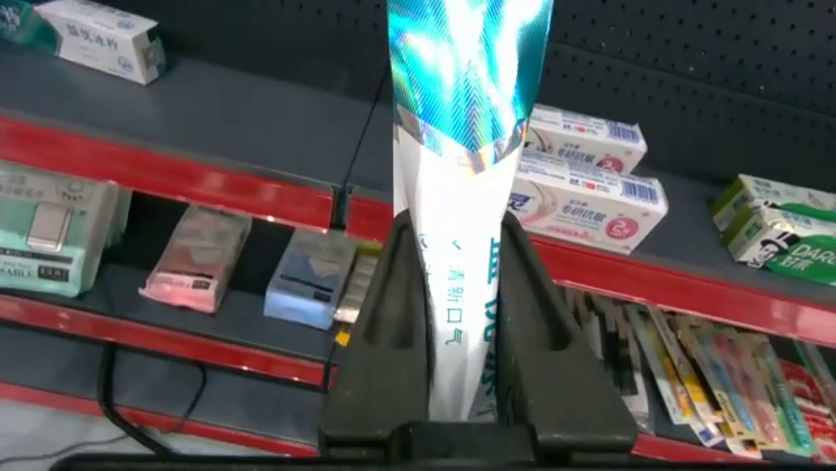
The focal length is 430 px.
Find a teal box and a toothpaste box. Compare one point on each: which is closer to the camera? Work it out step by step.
Teal box: at (56, 207), depth ≈ 72.2 cm
Toothpaste box: at (584, 204), depth ≈ 37.2 cm
Depths: 37.2 < 72.2
Closer: toothpaste box
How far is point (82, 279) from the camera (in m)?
0.72
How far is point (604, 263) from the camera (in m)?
0.41
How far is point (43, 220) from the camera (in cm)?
72.0
